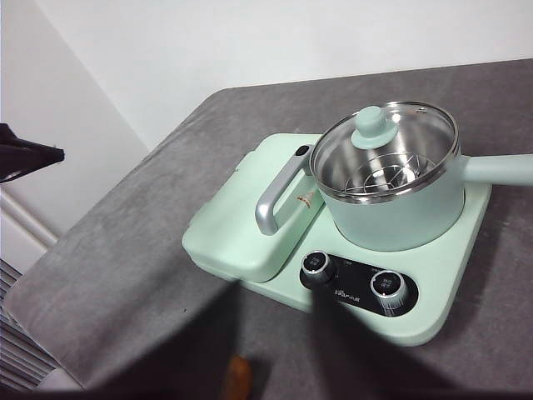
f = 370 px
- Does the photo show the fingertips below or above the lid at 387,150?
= below
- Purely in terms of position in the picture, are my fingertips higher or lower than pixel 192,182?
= lower
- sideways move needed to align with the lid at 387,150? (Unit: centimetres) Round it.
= right by 12
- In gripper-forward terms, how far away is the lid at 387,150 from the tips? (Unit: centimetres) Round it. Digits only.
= 29
